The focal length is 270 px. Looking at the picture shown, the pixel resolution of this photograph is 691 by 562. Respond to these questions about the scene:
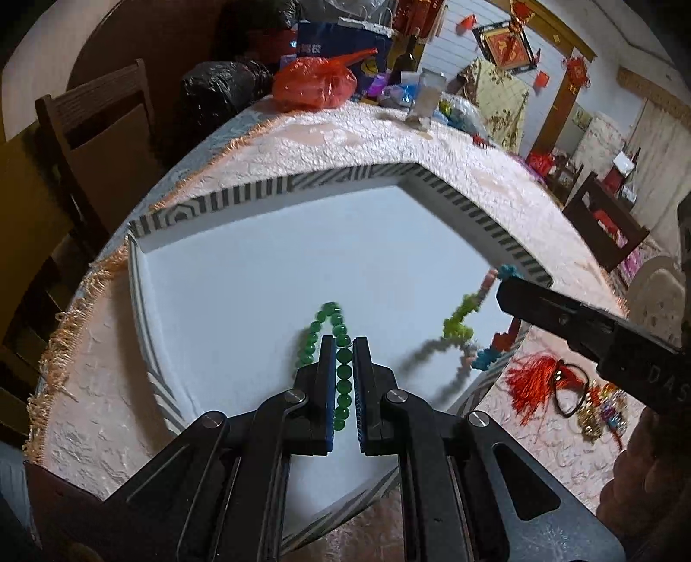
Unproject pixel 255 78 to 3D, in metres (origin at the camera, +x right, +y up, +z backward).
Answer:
(-0.311, 0.731, -0.705)

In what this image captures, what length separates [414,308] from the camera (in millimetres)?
202

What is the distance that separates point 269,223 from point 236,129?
1.011 ft

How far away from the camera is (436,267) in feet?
0.779

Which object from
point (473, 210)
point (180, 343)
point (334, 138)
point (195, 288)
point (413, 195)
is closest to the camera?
point (180, 343)

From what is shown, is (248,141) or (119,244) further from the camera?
(248,141)

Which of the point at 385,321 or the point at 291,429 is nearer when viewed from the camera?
the point at 291,429

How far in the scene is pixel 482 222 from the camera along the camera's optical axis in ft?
0.891

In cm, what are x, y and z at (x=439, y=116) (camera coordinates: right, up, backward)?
(30.3, 51.7, -67.4)

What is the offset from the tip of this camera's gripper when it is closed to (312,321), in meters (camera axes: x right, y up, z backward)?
(-0.020, 0.009, -0.045)

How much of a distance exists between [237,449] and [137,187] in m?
0.753

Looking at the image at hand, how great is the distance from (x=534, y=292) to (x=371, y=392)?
88mm

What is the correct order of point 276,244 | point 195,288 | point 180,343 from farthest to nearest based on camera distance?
point 276,244
point 195,288
point 180,343

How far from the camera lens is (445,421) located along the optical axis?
0.231ft

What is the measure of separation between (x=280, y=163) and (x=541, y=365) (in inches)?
14.49

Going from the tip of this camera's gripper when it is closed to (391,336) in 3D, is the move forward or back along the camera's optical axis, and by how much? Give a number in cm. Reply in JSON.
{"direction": "forward", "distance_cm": 5.0}

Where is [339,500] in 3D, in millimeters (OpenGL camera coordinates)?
(-1, -115, -106)

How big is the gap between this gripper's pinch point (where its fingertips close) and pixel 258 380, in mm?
54

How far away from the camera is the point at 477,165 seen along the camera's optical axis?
0.514 meters

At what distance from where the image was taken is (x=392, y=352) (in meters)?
0.173

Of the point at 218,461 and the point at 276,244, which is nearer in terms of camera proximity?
the point at 218,461

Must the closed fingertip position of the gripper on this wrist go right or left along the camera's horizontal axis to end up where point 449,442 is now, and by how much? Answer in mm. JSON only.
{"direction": "right", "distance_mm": 32}

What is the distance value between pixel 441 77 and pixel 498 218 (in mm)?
438

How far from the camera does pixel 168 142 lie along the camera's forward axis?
22.32 inches

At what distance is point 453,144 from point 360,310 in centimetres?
61.0

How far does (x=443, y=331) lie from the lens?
19.0cm

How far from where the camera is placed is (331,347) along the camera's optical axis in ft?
0.367
